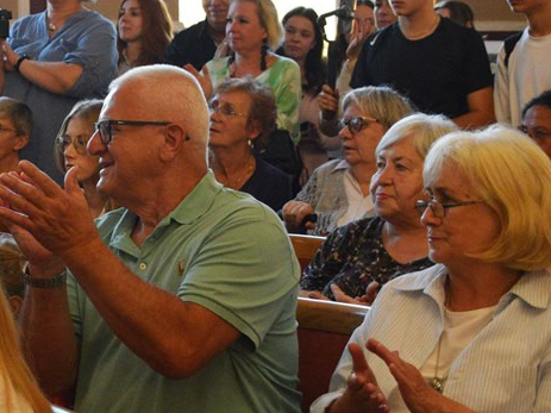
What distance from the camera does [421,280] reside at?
6.48ft

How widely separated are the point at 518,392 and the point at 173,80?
0.79 m

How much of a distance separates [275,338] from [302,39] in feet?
10.9

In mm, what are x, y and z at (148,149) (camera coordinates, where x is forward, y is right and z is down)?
(2087, -219, -99)

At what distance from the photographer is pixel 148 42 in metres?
4.70

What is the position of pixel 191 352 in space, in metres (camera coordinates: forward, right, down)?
(1.86, -0.13, 0.22)

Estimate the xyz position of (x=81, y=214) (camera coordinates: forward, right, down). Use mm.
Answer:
(1779, -286, 12)

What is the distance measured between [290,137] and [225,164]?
2.23ft

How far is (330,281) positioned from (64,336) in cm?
99

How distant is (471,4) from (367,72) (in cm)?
300

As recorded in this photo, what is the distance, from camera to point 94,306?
6.32 ft

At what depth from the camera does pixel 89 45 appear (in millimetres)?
4375

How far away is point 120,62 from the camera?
16.1 feet

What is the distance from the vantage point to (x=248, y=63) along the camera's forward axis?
14.5ft

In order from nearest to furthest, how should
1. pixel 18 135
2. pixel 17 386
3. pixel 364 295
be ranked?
pixel 17 386, pixel 364 295, pixel 18 135

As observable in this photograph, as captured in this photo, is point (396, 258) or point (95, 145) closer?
point (95, 145)

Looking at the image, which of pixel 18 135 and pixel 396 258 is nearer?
pixel 396 258

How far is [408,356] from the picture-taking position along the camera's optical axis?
1.90m

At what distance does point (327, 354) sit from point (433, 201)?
1.46 ft

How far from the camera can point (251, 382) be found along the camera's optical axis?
2.00 meters

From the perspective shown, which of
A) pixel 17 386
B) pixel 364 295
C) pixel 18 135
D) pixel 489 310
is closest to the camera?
pixel 17 386

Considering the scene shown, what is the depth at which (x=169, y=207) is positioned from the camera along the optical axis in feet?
6.92
